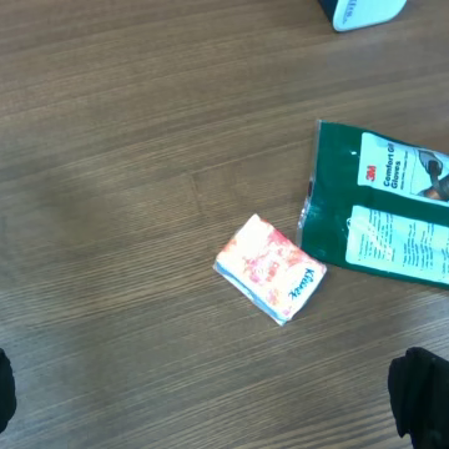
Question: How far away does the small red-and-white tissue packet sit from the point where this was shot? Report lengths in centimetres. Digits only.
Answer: 31.3

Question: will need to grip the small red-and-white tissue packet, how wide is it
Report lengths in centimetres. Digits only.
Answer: 7.3

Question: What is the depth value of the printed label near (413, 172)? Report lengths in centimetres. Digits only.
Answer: 37.3

